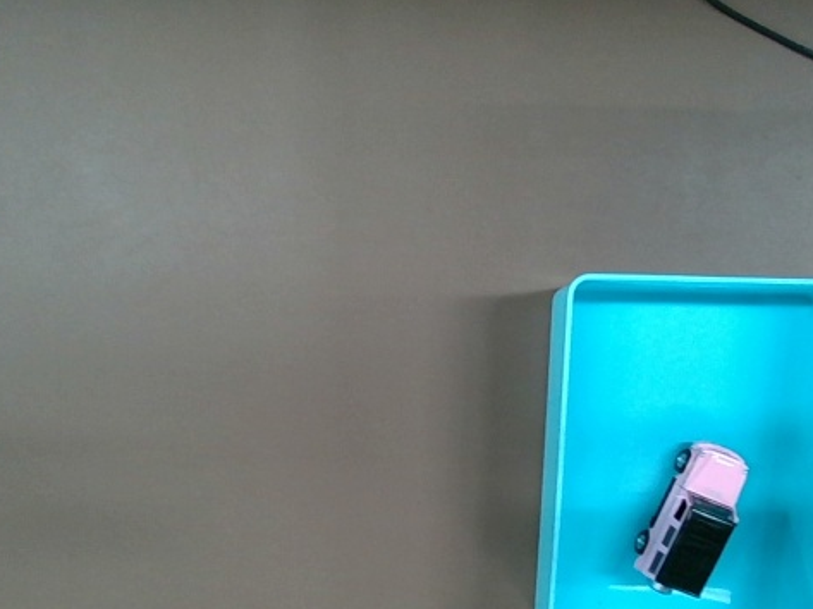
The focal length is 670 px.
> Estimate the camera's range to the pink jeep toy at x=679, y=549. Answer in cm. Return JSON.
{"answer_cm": 50.7}
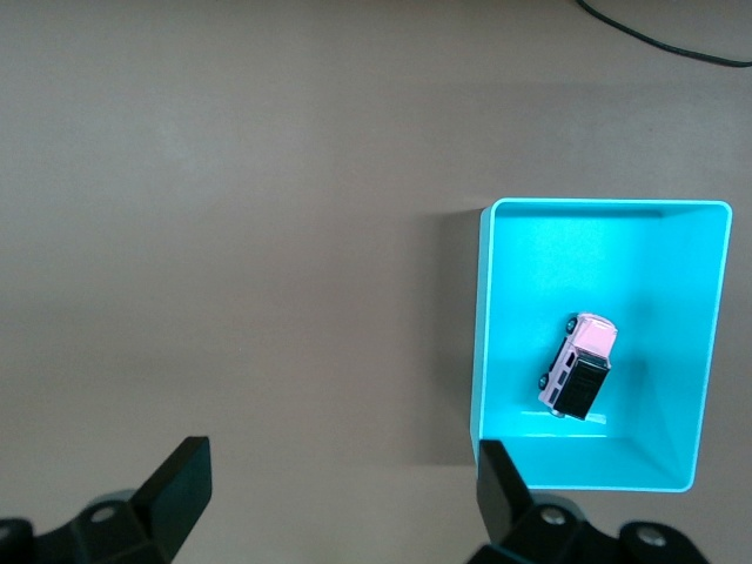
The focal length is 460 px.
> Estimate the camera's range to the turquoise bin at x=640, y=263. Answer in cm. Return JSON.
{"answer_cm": 53.4}
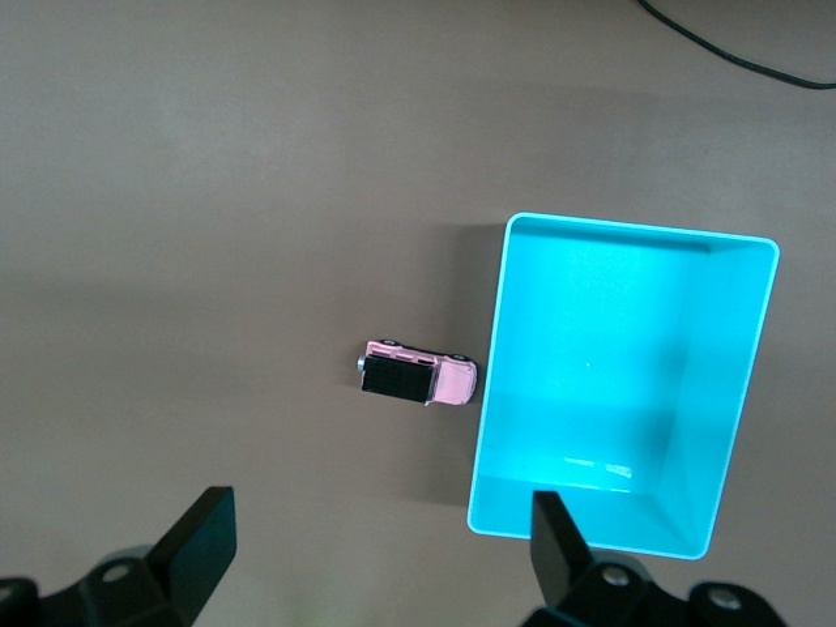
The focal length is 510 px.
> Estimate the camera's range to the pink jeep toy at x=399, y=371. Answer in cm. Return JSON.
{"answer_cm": 51.1}
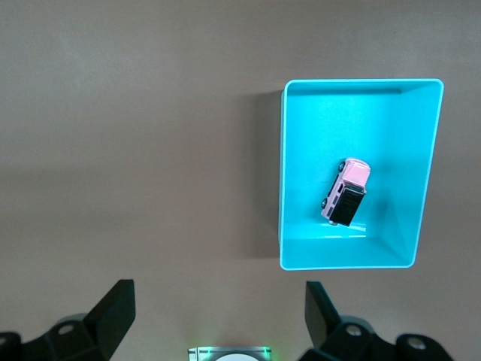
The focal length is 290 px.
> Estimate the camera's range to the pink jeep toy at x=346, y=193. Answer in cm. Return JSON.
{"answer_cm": 49.5}
